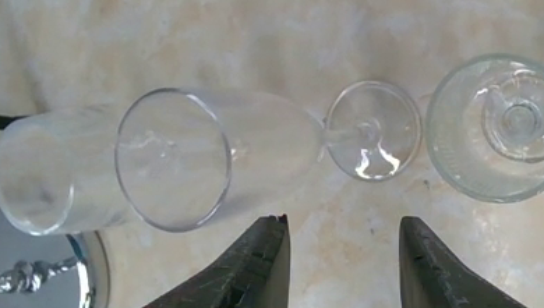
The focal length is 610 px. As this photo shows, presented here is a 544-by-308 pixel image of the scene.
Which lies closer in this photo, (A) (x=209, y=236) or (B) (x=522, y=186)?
(B) (x=522, y=186)

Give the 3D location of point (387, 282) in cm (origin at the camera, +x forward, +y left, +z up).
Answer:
(41.2, -8.0, -8.9)

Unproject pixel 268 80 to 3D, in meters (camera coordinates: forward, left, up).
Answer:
(0.445, 0.001, 0.054)

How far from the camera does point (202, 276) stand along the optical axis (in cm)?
10.5

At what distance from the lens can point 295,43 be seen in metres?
0.432

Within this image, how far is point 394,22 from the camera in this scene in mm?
394

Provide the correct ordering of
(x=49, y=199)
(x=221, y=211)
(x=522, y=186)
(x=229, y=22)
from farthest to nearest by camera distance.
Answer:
(x=229, y=22) > (x=49, y=199) > (x=522, y=186) > (x=221, y=211)

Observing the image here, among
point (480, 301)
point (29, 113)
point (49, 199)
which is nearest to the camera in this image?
point (480, 301)

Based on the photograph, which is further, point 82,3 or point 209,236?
point 82,3

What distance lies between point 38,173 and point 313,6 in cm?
21.4

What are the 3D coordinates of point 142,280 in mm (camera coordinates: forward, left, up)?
(523, 105, -106)

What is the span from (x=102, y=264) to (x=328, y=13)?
0.294 m

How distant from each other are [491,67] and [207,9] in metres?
0.265

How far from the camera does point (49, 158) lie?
304mm

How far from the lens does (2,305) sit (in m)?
0.582

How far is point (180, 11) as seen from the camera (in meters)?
0.480

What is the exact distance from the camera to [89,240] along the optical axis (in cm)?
54.8

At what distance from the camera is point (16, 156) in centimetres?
31.5

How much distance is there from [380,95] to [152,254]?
237 mm

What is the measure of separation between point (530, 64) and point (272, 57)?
22.4 centimetres

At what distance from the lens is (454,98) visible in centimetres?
26.6

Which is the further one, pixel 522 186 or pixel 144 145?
pixel 522 186

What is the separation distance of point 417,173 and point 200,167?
0.694 feet
